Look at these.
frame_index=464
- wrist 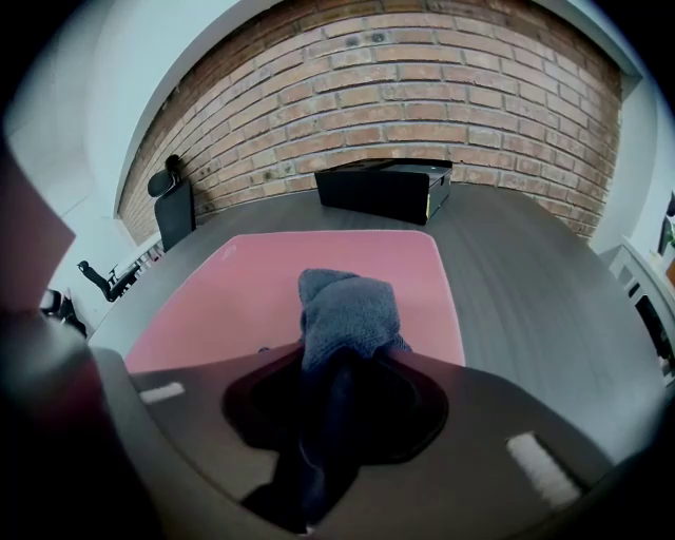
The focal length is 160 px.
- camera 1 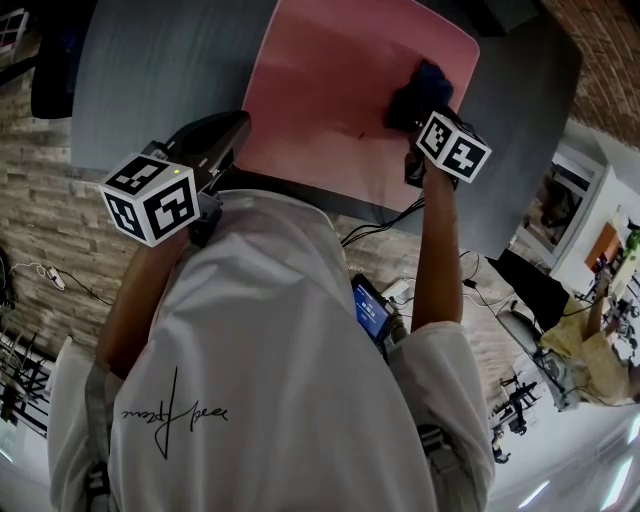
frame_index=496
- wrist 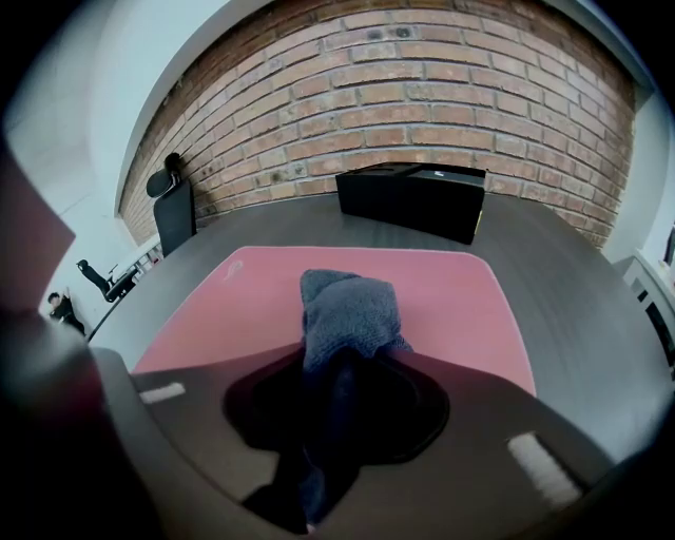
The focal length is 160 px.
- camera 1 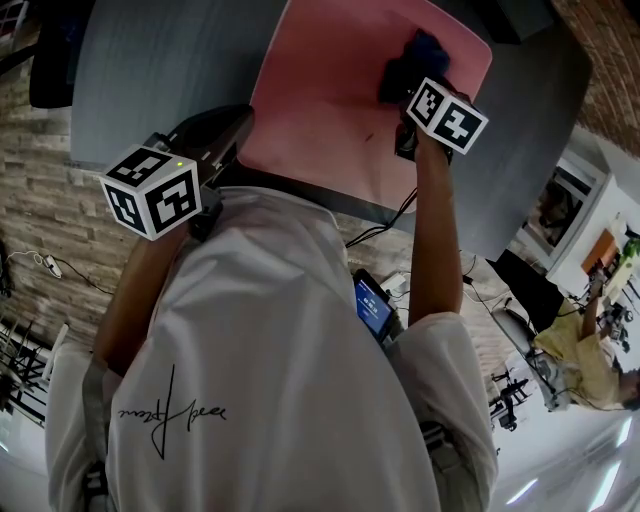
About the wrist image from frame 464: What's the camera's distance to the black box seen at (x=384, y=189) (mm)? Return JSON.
{"result_mm": 239}
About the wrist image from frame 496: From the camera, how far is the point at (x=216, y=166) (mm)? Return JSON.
{"result_mm": 511}
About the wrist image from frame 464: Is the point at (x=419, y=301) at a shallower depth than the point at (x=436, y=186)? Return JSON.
{"result": true}
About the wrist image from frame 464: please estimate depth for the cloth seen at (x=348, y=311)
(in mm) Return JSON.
{"result_mm": 87}
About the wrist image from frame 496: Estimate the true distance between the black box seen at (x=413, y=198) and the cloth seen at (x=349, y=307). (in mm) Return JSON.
{"result_mm": 195}
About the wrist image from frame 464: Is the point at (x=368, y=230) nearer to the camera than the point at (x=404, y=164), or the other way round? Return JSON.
{"result": "point at (x=368, y=230)"}
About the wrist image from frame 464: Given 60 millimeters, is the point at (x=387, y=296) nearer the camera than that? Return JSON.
{"result": false}
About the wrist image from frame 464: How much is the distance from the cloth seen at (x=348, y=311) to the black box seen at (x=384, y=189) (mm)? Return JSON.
{"result_mm": 224}
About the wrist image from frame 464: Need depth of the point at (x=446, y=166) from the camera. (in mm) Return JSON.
{"result_mm": 286}
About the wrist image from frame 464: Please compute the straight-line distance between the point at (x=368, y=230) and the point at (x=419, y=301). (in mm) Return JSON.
{"result_mm": 140}
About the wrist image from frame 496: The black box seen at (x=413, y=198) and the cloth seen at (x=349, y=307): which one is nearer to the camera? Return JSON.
{"result": "cloth"}
